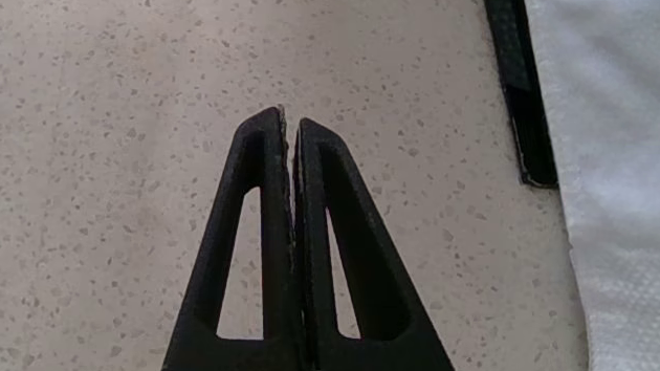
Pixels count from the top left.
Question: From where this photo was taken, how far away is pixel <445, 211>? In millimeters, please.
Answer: 312 mm

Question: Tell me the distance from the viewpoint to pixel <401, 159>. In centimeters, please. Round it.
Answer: 32 cm

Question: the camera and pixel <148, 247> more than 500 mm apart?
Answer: Nope

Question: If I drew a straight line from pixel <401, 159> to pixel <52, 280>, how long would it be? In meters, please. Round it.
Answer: 0.16 m

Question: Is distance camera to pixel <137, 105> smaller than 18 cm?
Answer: Nope

